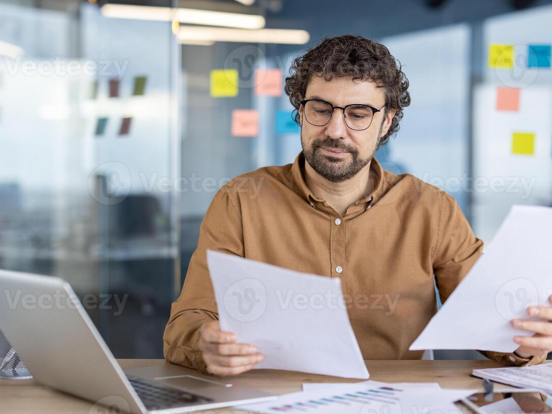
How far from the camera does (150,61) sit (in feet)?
11.8

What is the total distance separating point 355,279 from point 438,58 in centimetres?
226

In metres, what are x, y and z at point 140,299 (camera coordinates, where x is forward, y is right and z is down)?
(3.67, -0.72, 0.49)

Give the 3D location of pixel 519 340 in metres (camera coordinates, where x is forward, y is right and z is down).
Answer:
(1.35, 0.48, 0.26)

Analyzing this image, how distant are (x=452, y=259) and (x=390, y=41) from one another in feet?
7.25

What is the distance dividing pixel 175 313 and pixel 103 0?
248 cm

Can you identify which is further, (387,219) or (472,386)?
(387,219)

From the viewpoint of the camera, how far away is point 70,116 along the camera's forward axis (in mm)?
3588

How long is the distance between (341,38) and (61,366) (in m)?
1.25

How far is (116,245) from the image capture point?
364 cm

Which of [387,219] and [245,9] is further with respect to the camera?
[245,9]

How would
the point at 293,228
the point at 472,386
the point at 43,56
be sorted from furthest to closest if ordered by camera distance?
the point at 43,56
the point at 293,228
the point at 472,386

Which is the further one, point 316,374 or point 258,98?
point 258,98

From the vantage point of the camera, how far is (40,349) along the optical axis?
1202mm

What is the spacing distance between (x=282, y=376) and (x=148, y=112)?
97.5 inches

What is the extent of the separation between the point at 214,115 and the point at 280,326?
2604 millimetres

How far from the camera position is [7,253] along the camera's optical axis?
360 cm

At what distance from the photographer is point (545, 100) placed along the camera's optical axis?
11.6ft

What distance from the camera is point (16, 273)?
3.72 feet

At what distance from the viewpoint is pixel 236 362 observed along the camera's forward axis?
4.14 feet

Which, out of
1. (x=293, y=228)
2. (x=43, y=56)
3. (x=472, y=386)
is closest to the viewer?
(x=472, y=386)

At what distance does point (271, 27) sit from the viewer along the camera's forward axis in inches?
146

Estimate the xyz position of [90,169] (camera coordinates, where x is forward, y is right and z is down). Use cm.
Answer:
(361, -97, -20)
